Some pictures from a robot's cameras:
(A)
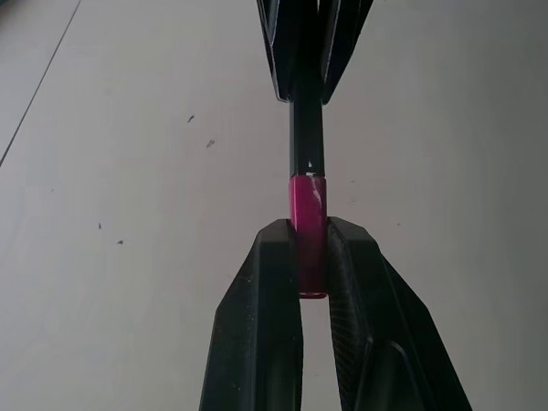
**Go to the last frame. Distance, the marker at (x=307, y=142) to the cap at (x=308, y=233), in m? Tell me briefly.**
~0.025 metres

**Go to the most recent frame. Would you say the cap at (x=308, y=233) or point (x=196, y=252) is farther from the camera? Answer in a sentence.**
Point (x=196, y=252) is deeper.

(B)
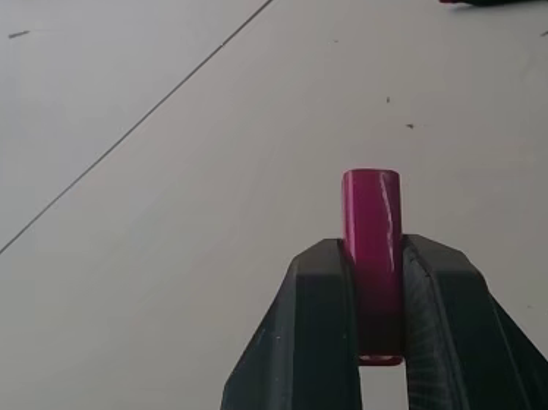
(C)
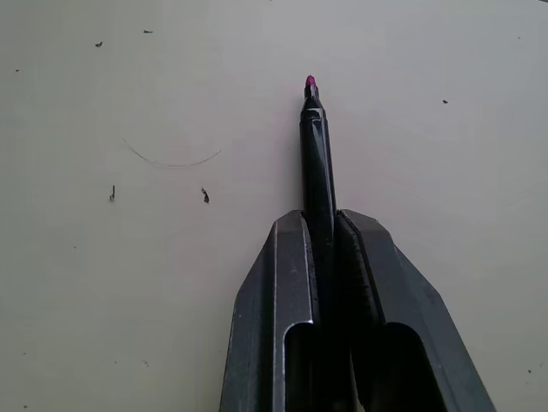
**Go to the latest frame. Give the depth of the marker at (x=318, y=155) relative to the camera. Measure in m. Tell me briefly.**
0.101 metres from the camera.

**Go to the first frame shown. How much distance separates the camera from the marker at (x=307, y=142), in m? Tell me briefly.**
0.100 metres, roughly.

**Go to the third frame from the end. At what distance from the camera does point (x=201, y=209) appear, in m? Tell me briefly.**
About 0.193 metres from the camera.

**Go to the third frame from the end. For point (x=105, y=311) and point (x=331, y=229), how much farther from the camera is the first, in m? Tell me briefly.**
Roughly 0.086 metres farther from the camera.

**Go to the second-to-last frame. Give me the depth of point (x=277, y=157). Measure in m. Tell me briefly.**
0.244 metres, roughly.

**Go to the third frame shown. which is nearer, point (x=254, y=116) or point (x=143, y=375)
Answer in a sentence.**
Point (x=143, y=375) is nearer.

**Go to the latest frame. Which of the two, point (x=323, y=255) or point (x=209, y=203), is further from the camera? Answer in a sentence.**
Point (x=209, y=203) is the farther one.

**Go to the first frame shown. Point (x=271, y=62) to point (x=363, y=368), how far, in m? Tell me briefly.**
approx 0.083 metres

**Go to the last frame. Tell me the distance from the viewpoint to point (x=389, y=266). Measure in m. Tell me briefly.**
Looks like 0.069 metres.

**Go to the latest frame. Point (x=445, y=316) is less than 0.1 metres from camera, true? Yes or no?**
Yes

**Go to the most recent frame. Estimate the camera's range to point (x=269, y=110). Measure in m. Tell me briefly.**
0.123 metres from the camera.

